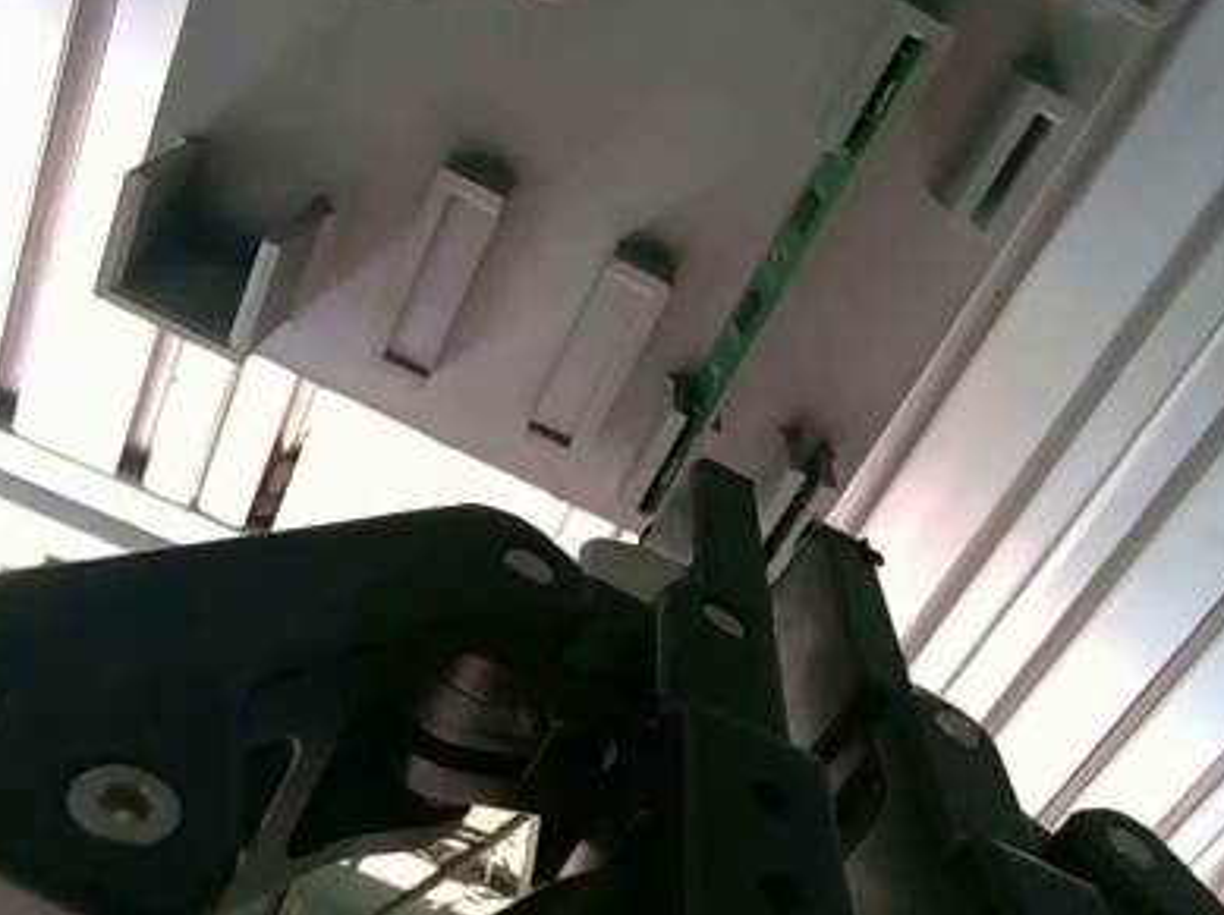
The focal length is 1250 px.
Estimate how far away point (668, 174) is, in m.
0.317
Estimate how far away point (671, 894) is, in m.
0.085
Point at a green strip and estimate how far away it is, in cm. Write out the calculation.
Position in the image: (712, 378)
Edge pixels: (642, 499), (914, 39)
Span in pixels = √((914 − 642)² + (499 − 39)²) = 534 px
Physical span ≈ 13.3 cm
Depth = focal length × physical span ÷ span in pixels = 1250 × 13.3 ÷ 534 = 31.1 cm
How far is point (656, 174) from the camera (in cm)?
31.7
